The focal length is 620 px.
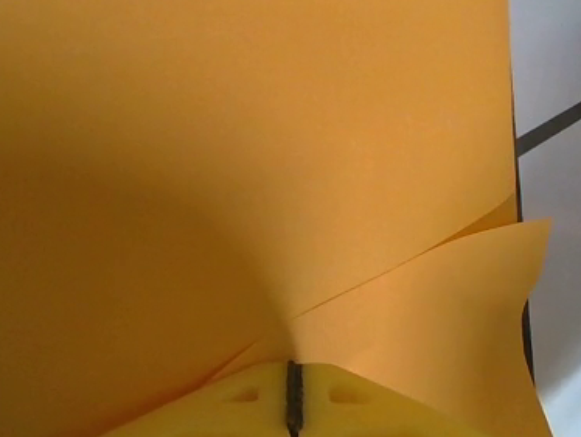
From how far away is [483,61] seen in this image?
4.26 inches

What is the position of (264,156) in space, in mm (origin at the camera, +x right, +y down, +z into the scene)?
(-4, -9, 85)

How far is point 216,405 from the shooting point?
0.259 feet

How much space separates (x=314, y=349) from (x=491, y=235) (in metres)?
0.046

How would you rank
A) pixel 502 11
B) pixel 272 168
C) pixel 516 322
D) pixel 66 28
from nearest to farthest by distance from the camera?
pixel 66 28 → pixel 272 168 → pixel 502 11 → pixel 516 322

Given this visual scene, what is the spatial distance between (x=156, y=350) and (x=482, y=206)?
68mm

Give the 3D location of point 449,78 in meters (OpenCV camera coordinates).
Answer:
(0.027, -0.024, 0.104)

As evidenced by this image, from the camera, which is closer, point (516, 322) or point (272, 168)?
point (272, 168)

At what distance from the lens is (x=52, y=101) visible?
0.216 ft

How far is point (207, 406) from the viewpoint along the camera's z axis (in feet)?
0.258

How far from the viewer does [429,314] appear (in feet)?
0.374

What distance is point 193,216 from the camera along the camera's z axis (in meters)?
0.080

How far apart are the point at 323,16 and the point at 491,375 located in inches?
3.38

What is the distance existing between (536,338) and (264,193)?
87 mm

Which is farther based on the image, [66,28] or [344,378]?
[344,378]

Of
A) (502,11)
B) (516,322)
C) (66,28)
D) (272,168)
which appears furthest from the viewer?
(516,322)

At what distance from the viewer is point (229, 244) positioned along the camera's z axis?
84 millimetres

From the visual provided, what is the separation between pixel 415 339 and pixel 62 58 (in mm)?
78

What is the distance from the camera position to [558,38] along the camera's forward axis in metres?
0.121

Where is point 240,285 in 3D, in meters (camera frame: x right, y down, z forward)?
(-0.007, 0.009, 0.087)

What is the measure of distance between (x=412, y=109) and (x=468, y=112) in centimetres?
1.5

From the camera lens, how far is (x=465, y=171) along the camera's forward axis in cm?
11.2

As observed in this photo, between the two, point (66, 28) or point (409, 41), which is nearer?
point (66, 28)
